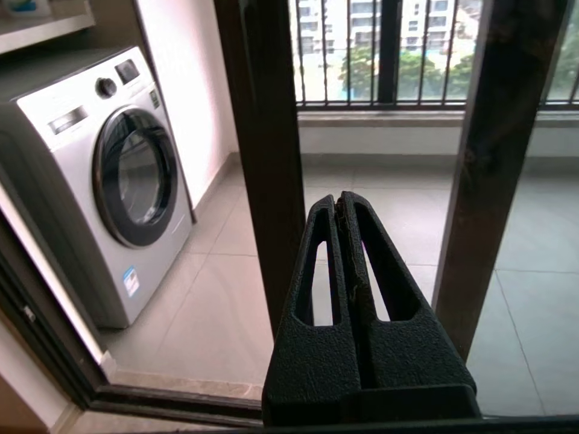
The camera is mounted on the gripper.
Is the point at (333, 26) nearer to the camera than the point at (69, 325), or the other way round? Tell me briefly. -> Closer: the point at (69, 325)
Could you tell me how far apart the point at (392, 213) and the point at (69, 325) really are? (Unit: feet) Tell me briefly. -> Roughly 4.3ft in a straight line.
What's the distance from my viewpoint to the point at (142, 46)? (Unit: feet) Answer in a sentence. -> It's about 4.6ft away.
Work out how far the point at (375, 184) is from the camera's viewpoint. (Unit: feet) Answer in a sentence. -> I'd say 6.4ft.
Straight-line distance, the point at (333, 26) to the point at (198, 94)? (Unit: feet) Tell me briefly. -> ~2.6ft
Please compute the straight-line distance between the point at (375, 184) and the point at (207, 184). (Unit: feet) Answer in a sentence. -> They're about 2.8ft apart.
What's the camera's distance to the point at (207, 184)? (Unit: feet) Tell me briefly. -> Around 6.4ft.
